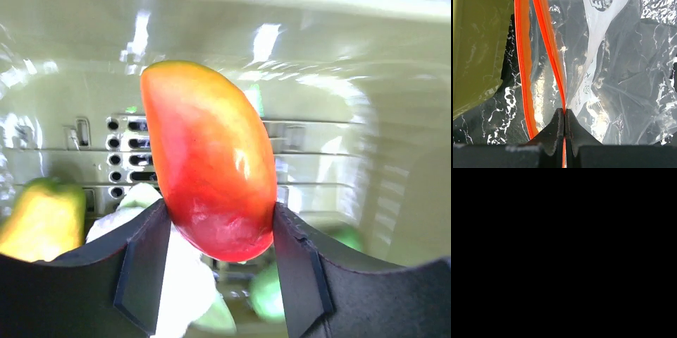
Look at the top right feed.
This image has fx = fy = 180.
Taking the point at 471,70 as the closer one, how much farther is the point at 576,96? (Unit: inches) Reply in plain English.
The range offset of the point at 576,96 beyond the point at 471,70 is 3.3 inches.
When you look at this photo, can you tell me which of the two, the point at 575,126 or the point at 624,55, is positioned farther away from the camera that took it? Reply in plain English.
Between the point at 575,126 and the point at 624,55, the object deeper in the scene is the point at 624,55.
what is distance of the point at 551,91 to the camera
(Unit: inches) Reply in plain English.
The depth of the point at 551,91 is 14.0 inches.
Estimate depth: the point at 565,129. (Unit: inches) Reply in plain English.
The distance between the lens and the point at 565,129 is 4.1 inches.
